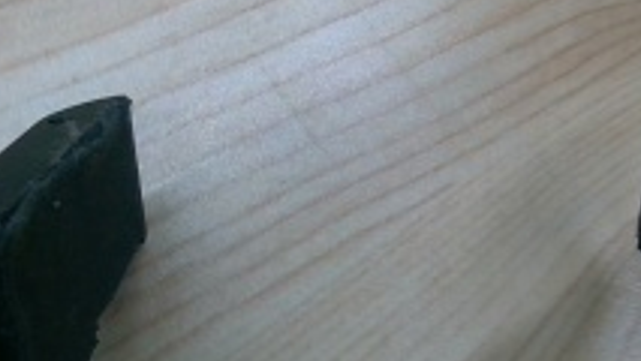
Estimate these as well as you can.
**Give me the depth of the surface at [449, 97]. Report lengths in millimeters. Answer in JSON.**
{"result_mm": 115}

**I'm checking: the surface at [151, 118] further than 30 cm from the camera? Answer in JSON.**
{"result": false}

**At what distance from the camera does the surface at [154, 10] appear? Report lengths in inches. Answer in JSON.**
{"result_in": 4.6}

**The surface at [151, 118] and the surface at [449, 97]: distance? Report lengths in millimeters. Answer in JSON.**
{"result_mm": 51}

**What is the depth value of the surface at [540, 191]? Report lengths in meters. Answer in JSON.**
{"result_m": 0.109}

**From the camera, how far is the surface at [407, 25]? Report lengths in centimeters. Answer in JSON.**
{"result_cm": 12.1}

